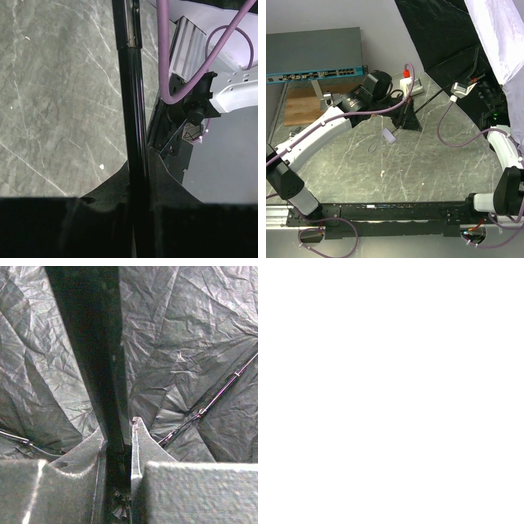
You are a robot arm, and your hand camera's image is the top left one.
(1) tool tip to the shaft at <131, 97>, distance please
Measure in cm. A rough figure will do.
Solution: The separation between the fingertips and the shaft at <131, 97> measures 7 cm.
